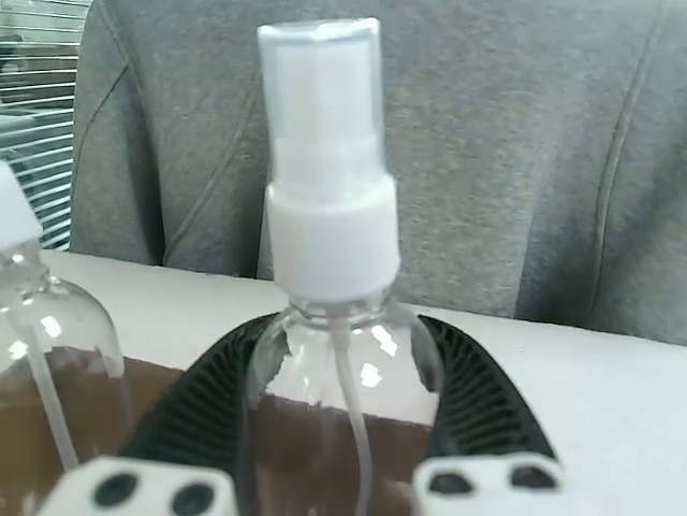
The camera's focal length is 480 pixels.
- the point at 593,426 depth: 216 mm
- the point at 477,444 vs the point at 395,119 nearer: The point at 477,444
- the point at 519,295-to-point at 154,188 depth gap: 56 mm
